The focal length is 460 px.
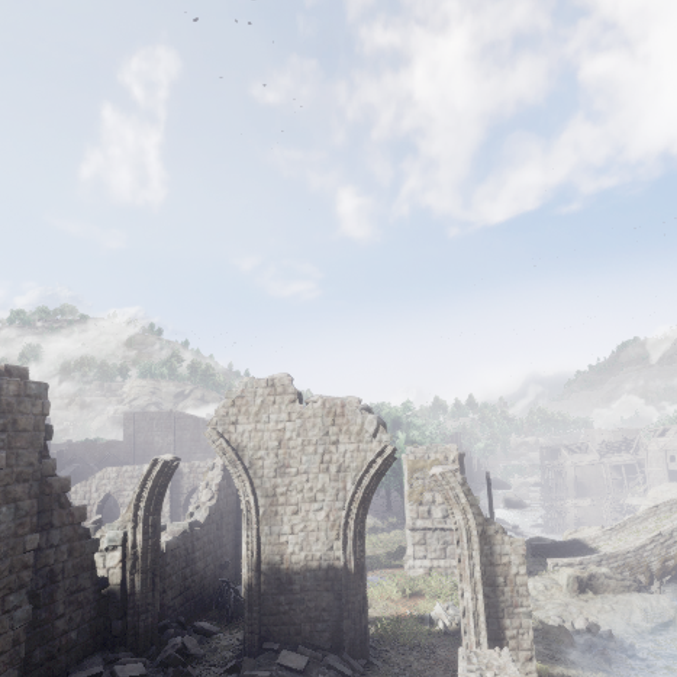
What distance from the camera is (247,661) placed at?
36.9 feet

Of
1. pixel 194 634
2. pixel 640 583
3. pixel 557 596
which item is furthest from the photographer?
pixel 640 583

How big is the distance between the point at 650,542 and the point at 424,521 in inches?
441

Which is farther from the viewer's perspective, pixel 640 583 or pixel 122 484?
pixel 122 484

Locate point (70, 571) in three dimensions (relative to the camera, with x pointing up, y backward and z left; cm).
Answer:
(-583, -1157, 655)

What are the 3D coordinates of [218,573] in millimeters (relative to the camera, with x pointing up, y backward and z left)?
(-10244, -19795, 5110)

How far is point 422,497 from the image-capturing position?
22.0 metres

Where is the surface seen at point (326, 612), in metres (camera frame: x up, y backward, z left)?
(-7.38, -11.99, 0.28)

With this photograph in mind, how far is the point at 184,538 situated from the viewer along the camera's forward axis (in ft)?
56.5

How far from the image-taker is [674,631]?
17.1 meters

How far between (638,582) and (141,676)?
21712 mm

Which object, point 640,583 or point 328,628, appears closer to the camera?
point 328,628

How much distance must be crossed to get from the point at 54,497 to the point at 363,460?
7586mm

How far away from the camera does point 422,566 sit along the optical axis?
834 inches

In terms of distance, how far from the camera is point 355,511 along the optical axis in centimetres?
1231

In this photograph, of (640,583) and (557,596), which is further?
(640,583)

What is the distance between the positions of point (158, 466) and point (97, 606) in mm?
3805

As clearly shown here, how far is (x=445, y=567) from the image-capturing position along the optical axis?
823 inches

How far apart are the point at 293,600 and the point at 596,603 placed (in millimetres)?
14358

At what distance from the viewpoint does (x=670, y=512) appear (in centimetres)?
2442

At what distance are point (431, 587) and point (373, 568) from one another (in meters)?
4.61

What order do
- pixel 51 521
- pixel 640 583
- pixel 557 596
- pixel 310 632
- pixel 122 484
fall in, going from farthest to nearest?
pixel 122 484
pixel 640 583
pixel 557 596
pixel 310 632
pixel 51 521

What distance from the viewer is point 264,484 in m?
13.0
